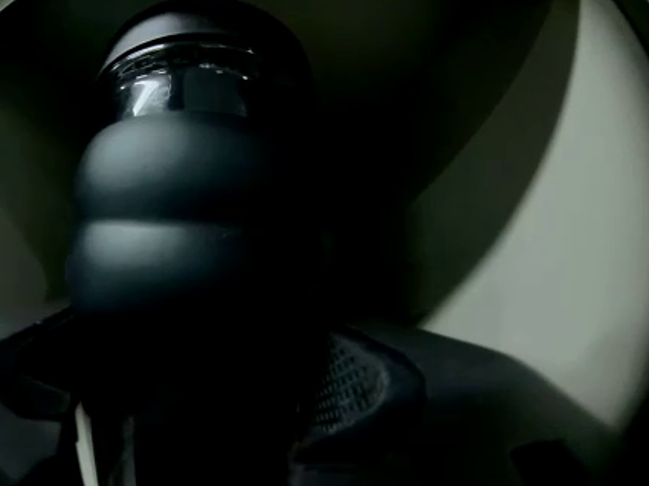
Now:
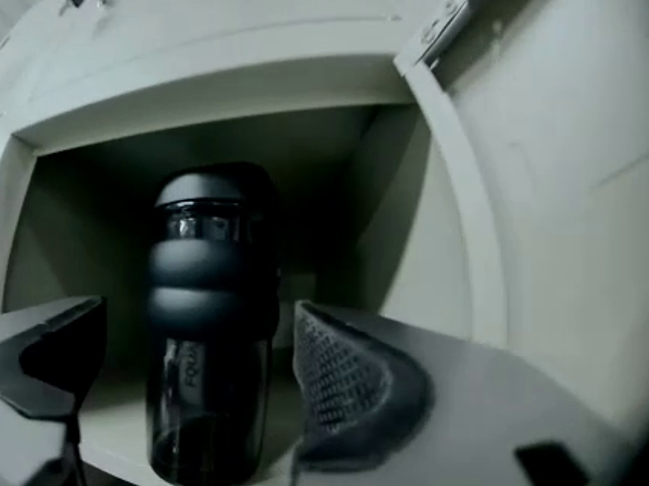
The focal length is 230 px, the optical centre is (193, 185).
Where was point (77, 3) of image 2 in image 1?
out of view
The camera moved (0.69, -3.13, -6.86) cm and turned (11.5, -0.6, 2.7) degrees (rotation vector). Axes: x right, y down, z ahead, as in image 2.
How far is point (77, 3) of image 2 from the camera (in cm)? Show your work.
In image 1: out of view, so can't triangulate
Depth by eye ≈ 16.9 cm
